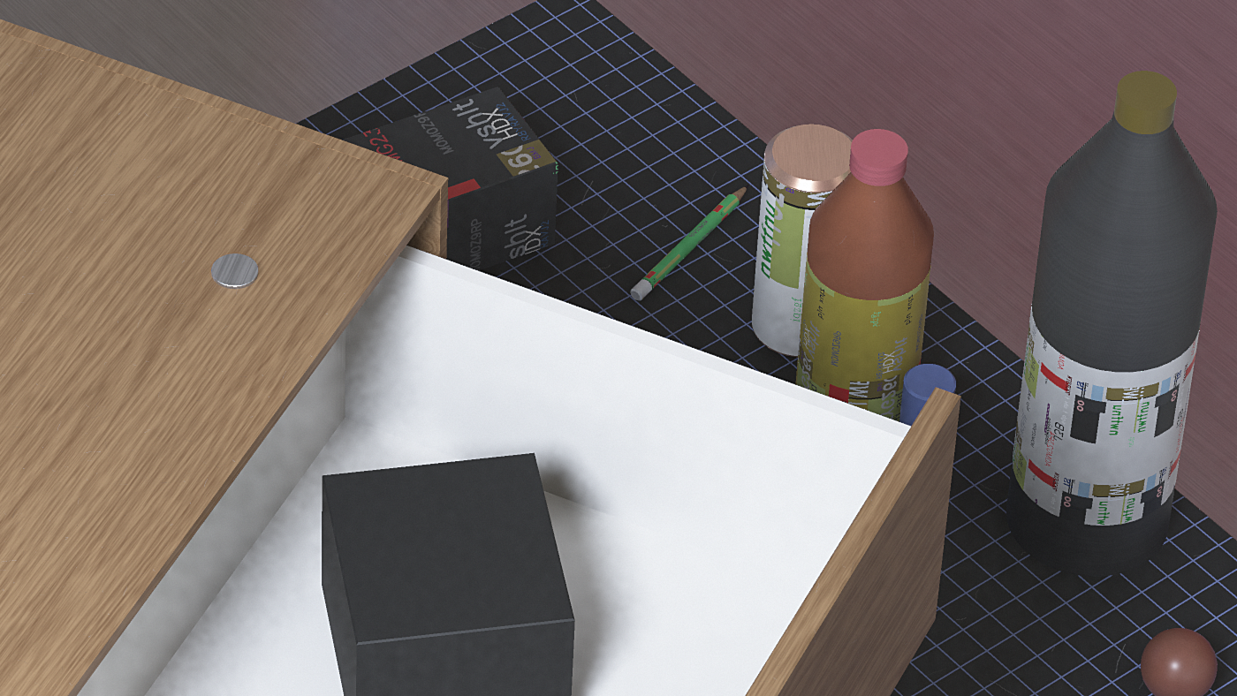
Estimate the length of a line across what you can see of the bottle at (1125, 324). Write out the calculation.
Actual span ≈ 8.7 cm
Endpoints: (1031, 311), (1198, 335)
Apparent span = √((1198 − 1031)² + (335 − 311)²) = 169 px
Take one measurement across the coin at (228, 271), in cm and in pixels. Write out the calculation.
Actual span ≈ 2.0 cm
Endpoints: (211, 271), (258, 271)
Apparent span = 258 − 211 = 47 px
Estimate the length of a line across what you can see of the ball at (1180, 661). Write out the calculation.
Actual span ≈ 3.9 cm
Endpoints: (1141, 661), (1216, 661)
Apparent span = 1216 − 1141 = 75 px
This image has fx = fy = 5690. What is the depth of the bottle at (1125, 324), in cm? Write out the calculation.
Depth = focal length × actual span ÷ apparent span = 5690 × 8.7 ÷ 169 = 292.9 cm
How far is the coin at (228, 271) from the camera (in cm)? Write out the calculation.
Depth = focal length × actual span ÷ apparent span = 5690 × 2.0 ÷ 47 = 242.1 cm
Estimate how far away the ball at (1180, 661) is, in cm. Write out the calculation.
Depth = focal length × actual span ÷ apparent span = 5690 × 3.9 ÷ 75 = 295.9 cm
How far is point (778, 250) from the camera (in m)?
3.090
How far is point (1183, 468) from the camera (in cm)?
431.1
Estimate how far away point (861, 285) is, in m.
3.006
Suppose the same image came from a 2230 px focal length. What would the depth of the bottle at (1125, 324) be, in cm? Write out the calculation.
Depth = focal length × actual span ÷ apparent span = 2230 × 8.7 ÷ 169 = 114.8 cm
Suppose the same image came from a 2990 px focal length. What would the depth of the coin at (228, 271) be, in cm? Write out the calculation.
Depth = focal length × actual span ÷ apparent span = 2990 × 2.0 ÷ 47 = 127.2 cm
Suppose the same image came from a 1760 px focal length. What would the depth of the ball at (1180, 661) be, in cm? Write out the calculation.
Depth = focal length × actual span ÷ apparent span = 1760 × 3.9 ÷ 75 = 91.5 cm
